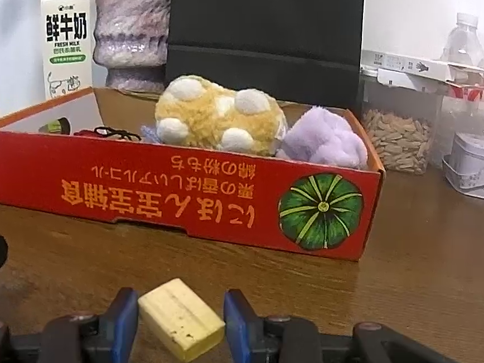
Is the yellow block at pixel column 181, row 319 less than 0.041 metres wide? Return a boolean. true
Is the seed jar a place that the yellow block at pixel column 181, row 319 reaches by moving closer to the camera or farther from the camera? farther
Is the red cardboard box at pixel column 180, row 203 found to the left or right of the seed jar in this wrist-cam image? left
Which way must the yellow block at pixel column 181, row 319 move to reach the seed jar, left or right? right
